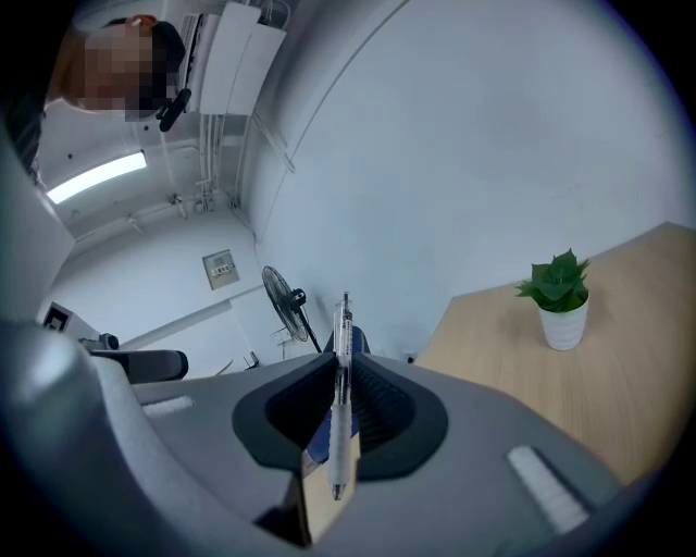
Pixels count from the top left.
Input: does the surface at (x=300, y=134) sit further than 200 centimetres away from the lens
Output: Nope.
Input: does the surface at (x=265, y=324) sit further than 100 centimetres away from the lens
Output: Yep.
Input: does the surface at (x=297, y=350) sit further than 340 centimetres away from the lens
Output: Nope.
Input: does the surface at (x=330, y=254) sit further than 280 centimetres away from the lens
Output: Nope.
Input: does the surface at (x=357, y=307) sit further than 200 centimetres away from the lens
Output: Nope.
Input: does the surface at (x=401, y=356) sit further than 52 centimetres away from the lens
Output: Yep.
